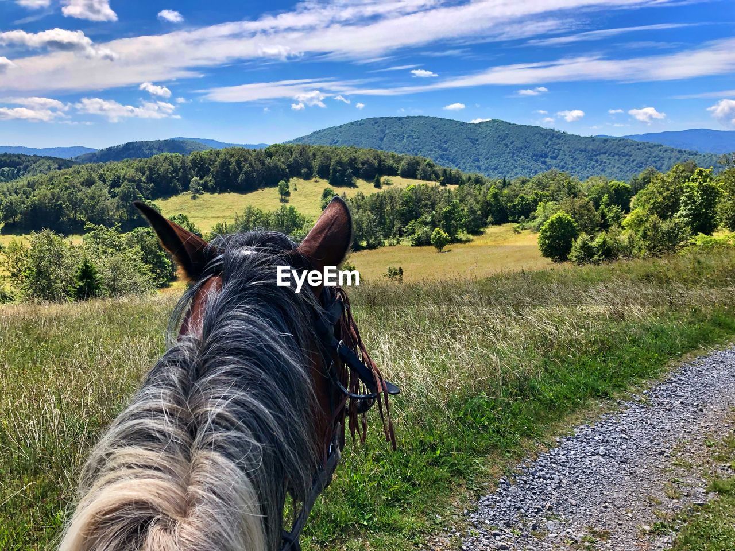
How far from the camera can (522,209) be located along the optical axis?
79688 millimetres

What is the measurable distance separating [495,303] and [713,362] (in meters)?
3.75

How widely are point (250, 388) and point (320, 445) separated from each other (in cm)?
49

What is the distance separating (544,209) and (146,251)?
63195 mm

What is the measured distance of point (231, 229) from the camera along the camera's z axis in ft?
5.99

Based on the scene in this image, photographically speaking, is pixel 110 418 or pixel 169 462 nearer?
pixel 169 462

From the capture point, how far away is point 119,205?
78.2 metres

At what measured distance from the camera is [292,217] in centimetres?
6156

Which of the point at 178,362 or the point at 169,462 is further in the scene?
the point at 178,362

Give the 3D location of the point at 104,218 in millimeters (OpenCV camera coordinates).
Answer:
(-49324, -10596, 75000)

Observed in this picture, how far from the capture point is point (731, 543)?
3.05 meters

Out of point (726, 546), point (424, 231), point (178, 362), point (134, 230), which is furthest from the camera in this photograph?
point (424, 231)

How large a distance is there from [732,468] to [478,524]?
2.76 metres

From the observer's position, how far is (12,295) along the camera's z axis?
2586cm

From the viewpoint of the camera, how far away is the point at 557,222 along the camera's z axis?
43812 millimetres

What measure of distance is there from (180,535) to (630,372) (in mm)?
6608

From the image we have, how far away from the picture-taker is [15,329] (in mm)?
6039

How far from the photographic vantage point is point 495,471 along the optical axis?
3.87 meters

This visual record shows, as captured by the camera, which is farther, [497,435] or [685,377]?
[685,377]

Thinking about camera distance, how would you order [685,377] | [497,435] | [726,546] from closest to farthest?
[726,546] < [497,435] < [685,377]

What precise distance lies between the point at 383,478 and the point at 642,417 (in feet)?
11.2

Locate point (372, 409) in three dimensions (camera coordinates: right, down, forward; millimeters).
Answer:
(55, 1520, 4539)

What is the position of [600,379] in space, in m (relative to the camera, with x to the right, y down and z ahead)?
(3.24, 1.45, 5.56)
